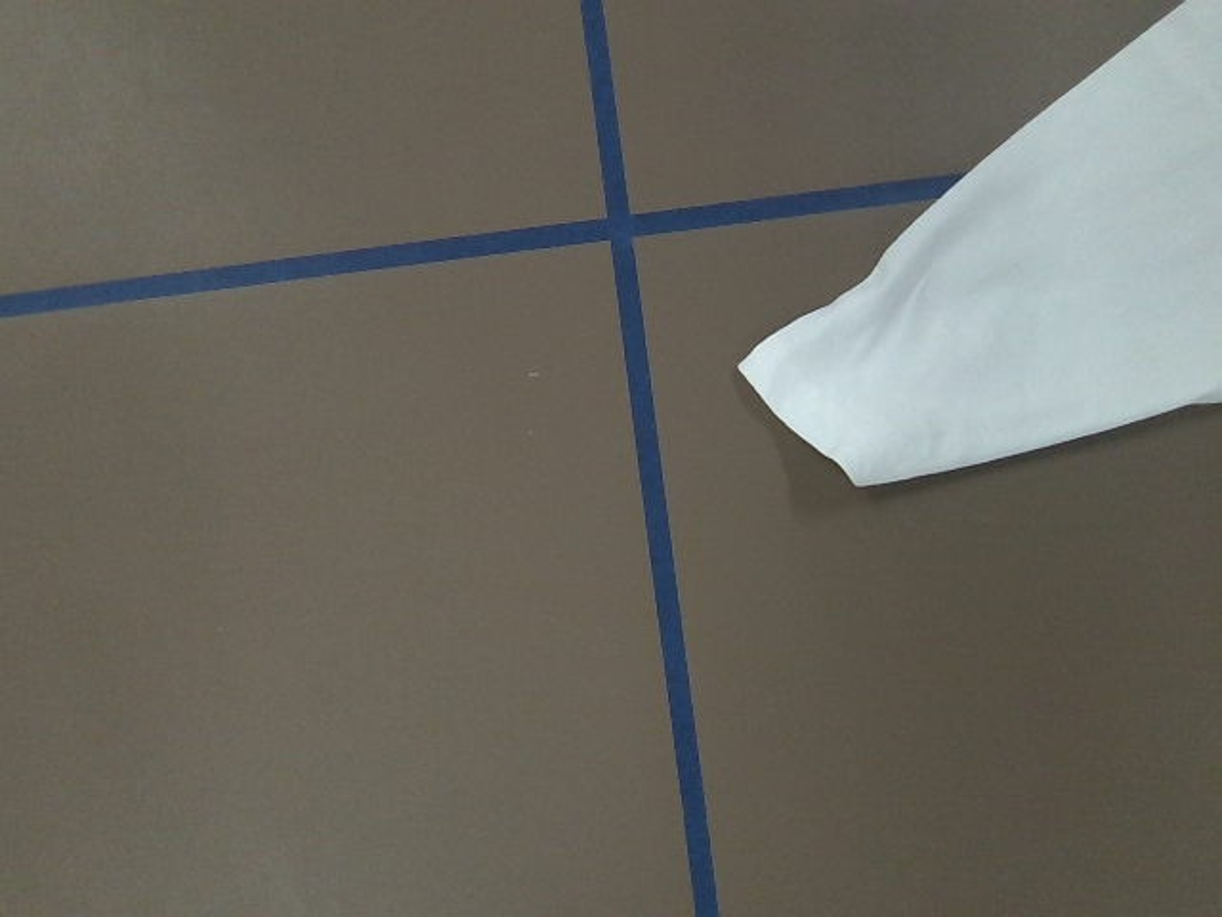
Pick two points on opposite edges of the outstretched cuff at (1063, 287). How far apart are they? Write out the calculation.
True size ≈ 13.3 cm
Endpoints: (968, 172), (1166, 412)
Size in the image = √((1166 − 968)² + (412 − 172)²) = 311 px
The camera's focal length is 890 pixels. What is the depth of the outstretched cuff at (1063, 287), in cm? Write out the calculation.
Distance from the camera = focal length × true size ÷ size in the image = 890 × 13.3 ÷ 311 = 38.1 cm
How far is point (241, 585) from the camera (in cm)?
38.6
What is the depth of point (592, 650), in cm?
38.3
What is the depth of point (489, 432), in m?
0.387
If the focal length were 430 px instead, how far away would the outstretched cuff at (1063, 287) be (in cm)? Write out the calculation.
Distance from the camera = focal length × true size ÷ size in the image = 430 × 13.3 ÷ 311 = 18.4 cm
